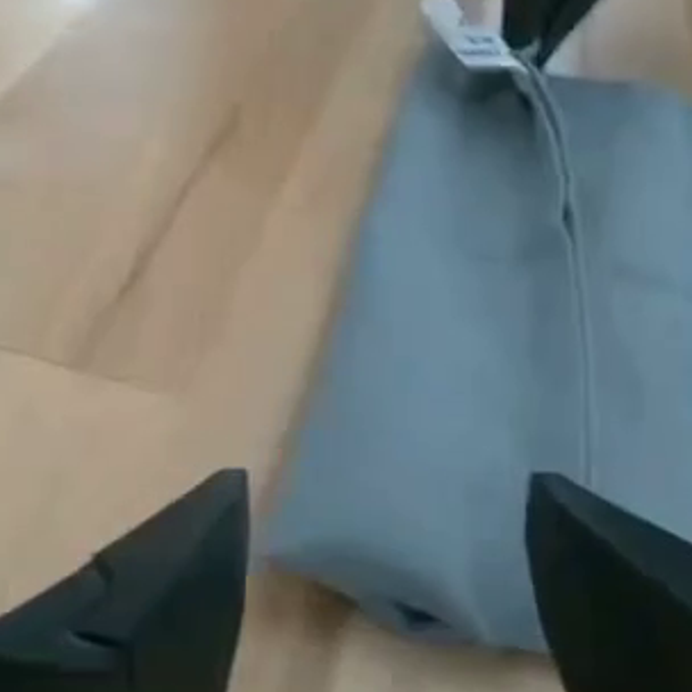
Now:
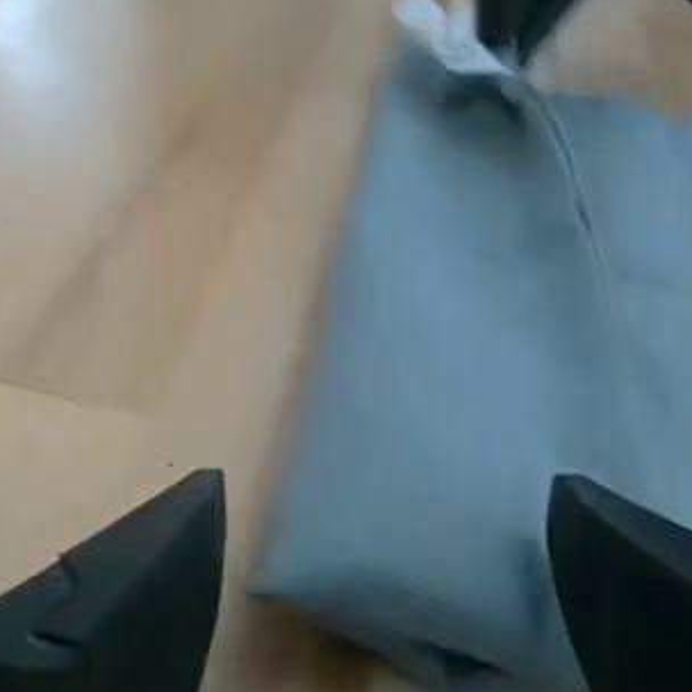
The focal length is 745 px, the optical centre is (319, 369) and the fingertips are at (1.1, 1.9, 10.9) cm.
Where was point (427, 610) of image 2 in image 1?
[394, 572]
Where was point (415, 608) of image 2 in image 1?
[385, 570]
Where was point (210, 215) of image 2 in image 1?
[245, 209]
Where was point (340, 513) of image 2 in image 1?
[336, 490]
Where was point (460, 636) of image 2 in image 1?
[419, 593]
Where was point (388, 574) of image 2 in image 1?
[375, 546]
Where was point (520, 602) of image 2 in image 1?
[470, 568]
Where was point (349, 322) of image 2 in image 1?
[361, 316]
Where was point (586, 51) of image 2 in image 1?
[624, 26]
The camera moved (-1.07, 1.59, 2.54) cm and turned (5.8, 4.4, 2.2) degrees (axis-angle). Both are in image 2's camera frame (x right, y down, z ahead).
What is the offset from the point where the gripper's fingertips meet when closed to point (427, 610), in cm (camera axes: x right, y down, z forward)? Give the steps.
Same point in image 1: (394, 572)
Lens distortion: small
Without the rotation = (394, 572) rotated by (-5.8, -4.4, -2.2) degrees = (347, 652)
Disparity in x = 347 - 427 = -80 px
Pixels from centre = 347 - 319 = 28 px
Depth = (focal length × move right - pixels from centre × move ahead) / disparity = (745 × (-1.07) - 28 × 2.54) / (-80) = (-797.15 - 71.12) / (-80) = -868.27 / (-80) = 10.9 cm
Right of the camera = (x - centre x) × depth / focal length = (427 - 319) × 10.9 / 745 = 1.6 cm
Down from the camera = (y - centre y) × depth / focal length = (610 - 369) × 10.9 / 745 = 3.5 cm
Offset = (right, down, depth) - fingertips = (1.6, 3.5, 10.9) - (1.1, 1.9, 10.9) = (0.5, 1.6, 0.0) cm
Would closing now pinch that exact spot? maybe
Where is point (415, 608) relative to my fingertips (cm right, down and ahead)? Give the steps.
Same point in image 1: (385, 570)
Lens distortion: small
Without the rotation = (385, 570) rotated by (-5.8, -4.4, -2.2) degrees = (338, 651)
Disparity in x = 338 - 415 = -77 px
Pixels from centre = 338 - 319 = 19 px
Depth = (focal length × move right - pixels from centre × move ahead) / disparity = (745 × (-1.07) - 19 × 2.54) / (-77) = (-797.15 - 48.26) / (-77) = -845.41 / (-77) = 11.0 cm
Right of the camera = (x - centre x) × depth / focal length = (415 - 319) × 11.0 / 745 = 1.4 cm
Down from the camera = (y - centre y) × depth / focal length = (608 - 369) × 11.0 / 745 = 3.5 cm
Offset = (right, down, depth) - fingertips = (1.4, 3.5, 11.0) - (1.1, 1.9, 10.9) = (0.3, 1.6, 0.1) cm
Would closing now pinch that exact spot? maybe
